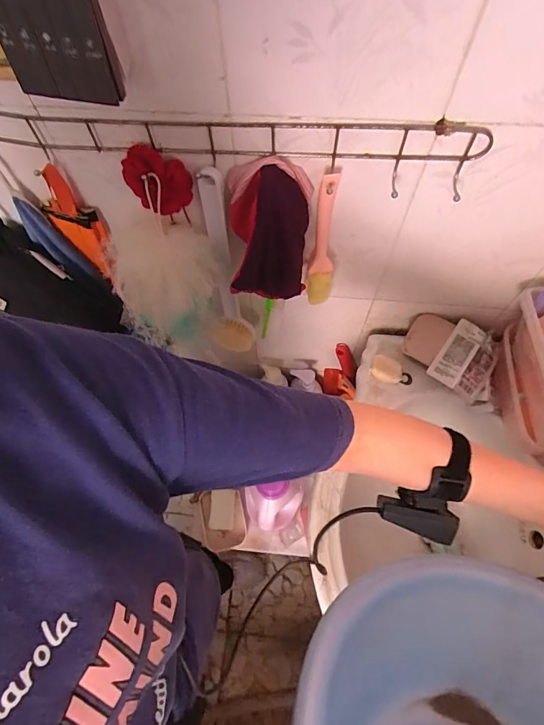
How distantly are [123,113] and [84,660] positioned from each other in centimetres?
42.9

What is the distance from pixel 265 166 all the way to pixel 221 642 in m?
1.22

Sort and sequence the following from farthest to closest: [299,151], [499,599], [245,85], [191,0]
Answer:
[499,599], [299,151], [245,85], [191,0]

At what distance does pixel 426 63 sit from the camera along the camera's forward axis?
0.32 metres

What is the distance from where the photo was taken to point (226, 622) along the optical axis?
1150 millimetres

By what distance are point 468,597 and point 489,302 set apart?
0.39 metres

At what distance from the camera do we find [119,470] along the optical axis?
213mm

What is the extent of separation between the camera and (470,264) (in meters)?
0.53

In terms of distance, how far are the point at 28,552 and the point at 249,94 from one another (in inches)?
14.82

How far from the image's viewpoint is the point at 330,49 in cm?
31.1

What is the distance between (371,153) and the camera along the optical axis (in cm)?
39.1

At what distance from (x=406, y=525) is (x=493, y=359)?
349mm

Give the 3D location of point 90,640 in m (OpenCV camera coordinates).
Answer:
(-0.092, 0.140, 0.208)

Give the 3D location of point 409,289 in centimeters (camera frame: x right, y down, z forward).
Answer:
(20.1, -10.7, 59.3)

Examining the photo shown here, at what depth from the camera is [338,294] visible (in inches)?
24.24

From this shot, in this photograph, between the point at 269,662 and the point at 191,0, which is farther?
the point at 269,662

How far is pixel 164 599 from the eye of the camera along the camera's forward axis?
280 mm

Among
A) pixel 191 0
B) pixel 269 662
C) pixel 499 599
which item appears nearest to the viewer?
pixel 191 0

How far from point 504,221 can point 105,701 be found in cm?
54.2

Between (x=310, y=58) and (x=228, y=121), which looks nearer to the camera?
(x=310, y=58)

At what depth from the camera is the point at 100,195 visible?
1.570ft

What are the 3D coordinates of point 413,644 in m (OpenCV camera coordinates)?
(0.153, 0.305, 0.454)

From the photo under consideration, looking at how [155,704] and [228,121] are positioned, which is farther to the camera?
[228,121]
